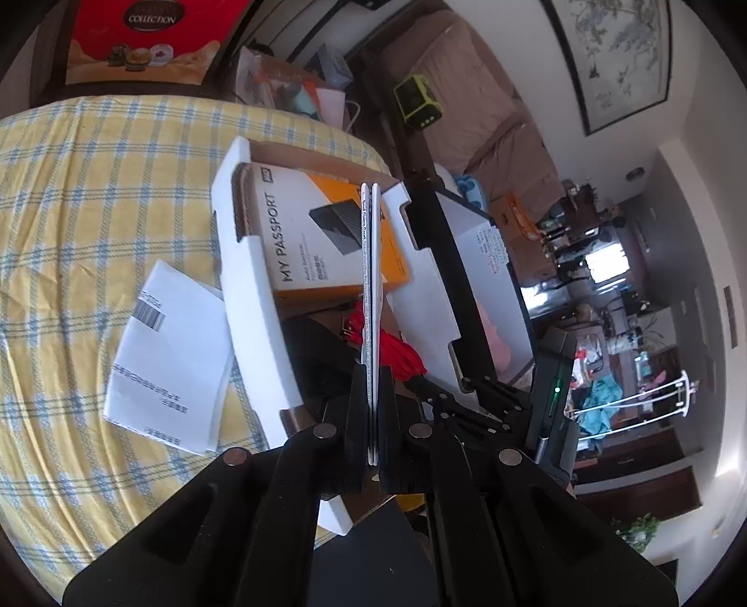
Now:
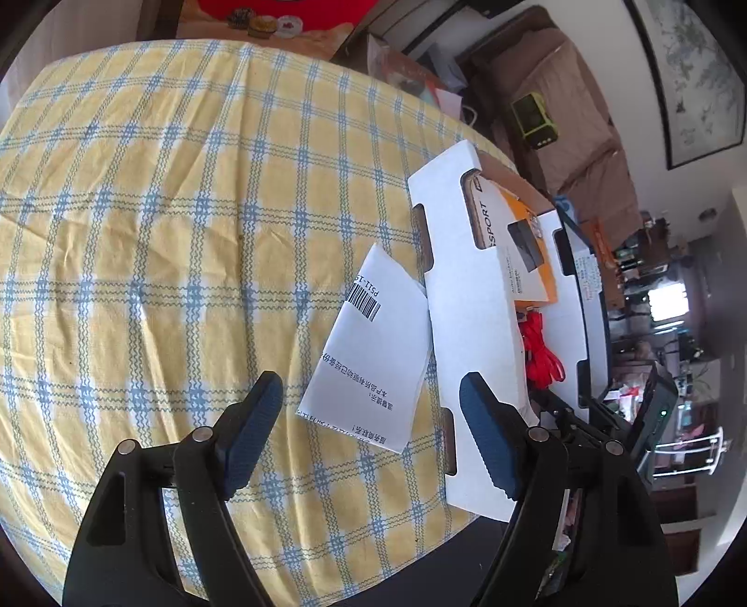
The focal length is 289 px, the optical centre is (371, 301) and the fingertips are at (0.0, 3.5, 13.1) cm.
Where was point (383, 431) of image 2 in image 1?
[177, 433]
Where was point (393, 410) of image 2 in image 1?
[188, 413]
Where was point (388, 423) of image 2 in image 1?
[184, 425]
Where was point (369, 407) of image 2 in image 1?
[162, 410]
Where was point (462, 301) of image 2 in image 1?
[237, 299]
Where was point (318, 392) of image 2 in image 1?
[113, 399]
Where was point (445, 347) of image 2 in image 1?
[239, 348]
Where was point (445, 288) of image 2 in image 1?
[230, 288]
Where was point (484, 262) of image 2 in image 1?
[241, 255]
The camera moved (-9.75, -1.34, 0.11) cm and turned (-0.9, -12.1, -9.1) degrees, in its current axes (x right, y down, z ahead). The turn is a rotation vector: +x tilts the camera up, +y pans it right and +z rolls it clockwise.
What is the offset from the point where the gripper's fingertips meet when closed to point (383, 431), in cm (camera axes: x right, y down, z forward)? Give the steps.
Match in image 1: (177, 433)
Lens distortion: too large to triangulate
Depth: about 14.4 cm
Right of the camera: about 0.6 cm
Down from the camera: about 7.0 cm
Offset = (right, down, depth) - fingertips = (0.6, 7.0, 14.4) - (0.0, 3.5, 13.1) = (0.6, 3.5, 1.3) cm
Between the fingers? no
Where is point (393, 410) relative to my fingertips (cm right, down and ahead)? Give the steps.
Match in image 1: (188, 413)
Lens distortion: too large to triangulate
Depth: about 15.3 cm
Right of the camera: about 1.3 cm
Down from the camera: about 6.1 cm
Offset = (right, down, depth) - fingertips = (1.3, 6.1, 15.3) - (0.0, 3.5, 13.1) = (1.3, 2.6, 2.2) cm
Between the fingers? no
